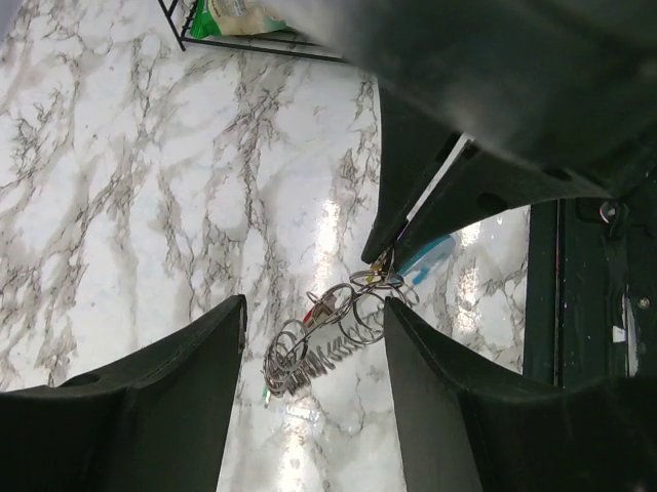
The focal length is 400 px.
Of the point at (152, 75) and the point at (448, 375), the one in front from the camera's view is the point at (448, 375).
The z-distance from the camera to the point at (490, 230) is 435 mm.
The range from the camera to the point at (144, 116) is 500 mm.
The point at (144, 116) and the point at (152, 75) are 62 mm apart.
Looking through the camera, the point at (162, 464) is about 76 mm away.
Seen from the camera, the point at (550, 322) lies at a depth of 408 mm.
